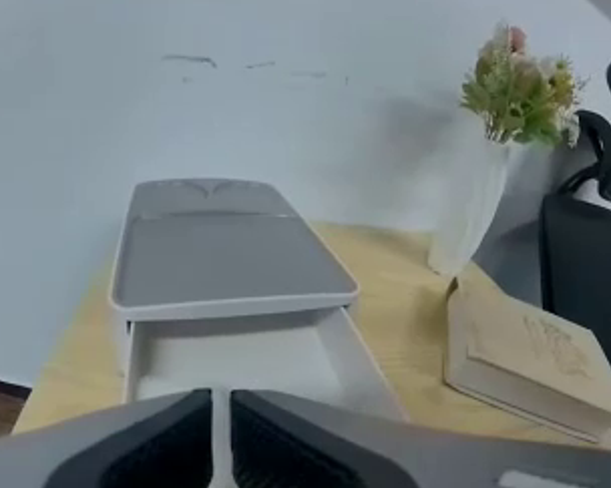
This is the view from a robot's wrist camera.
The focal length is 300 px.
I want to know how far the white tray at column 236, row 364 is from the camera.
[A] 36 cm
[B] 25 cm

B

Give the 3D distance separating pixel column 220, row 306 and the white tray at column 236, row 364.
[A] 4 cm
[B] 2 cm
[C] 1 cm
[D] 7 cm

D

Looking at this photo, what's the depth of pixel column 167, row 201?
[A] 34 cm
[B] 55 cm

A

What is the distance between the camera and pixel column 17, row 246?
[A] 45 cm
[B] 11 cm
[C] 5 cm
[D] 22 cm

A

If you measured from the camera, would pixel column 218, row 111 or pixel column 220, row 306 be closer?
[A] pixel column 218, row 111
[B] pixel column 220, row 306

B

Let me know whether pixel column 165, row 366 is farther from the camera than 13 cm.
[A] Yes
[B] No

A

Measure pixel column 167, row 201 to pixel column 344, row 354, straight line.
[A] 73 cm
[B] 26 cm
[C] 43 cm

B

